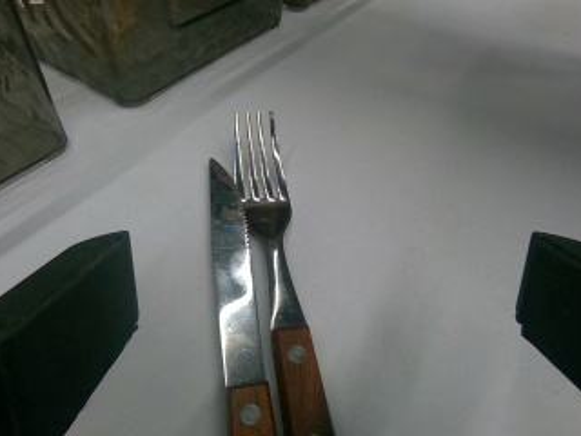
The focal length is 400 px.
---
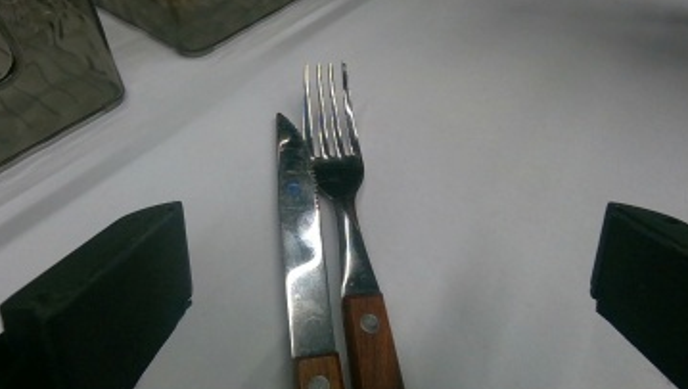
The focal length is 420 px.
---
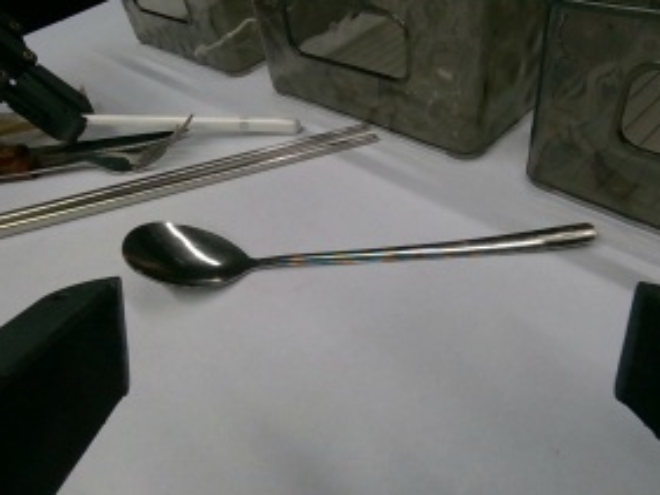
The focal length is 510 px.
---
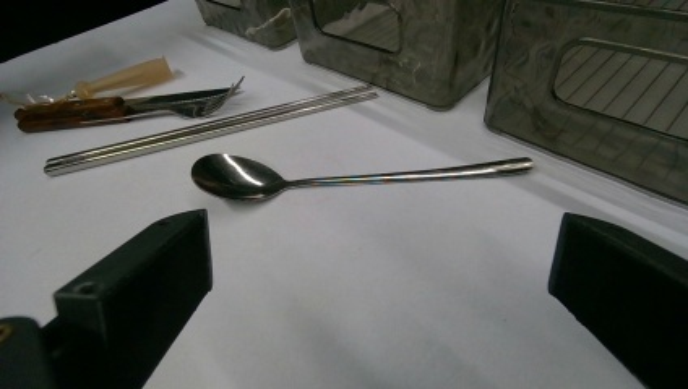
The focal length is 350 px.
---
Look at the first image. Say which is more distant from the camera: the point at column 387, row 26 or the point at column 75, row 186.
The point at column 387, row 26
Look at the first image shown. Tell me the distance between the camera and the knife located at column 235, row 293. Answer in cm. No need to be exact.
Approx. 15 centimetres
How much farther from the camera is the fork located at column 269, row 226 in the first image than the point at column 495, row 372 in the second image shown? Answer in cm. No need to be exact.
4 centimetres
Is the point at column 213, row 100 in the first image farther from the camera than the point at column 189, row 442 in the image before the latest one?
Yep
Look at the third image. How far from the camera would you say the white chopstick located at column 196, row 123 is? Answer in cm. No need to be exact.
Approx. 29 centimetres
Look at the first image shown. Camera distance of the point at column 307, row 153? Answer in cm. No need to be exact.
Approx. 21 centimetres
